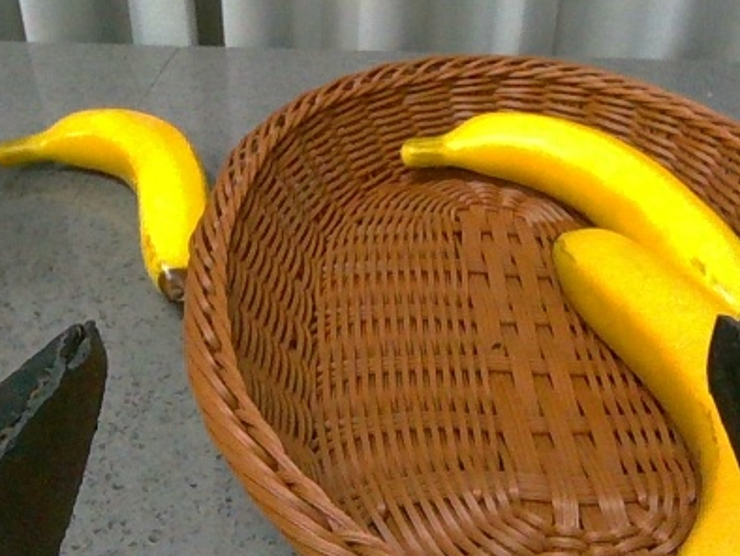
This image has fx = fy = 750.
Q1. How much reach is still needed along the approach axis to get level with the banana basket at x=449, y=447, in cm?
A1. Approx. 10.5 cm.

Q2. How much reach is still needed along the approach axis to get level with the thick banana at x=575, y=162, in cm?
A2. Approx. 25.0 cm.

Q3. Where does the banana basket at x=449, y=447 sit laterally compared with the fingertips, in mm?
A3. Right by 36 mm.

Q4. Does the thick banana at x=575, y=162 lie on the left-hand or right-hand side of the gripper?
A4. Right.

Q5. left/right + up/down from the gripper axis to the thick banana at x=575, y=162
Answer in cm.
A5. Right by 11.6 cm and down by 11.4 cm.

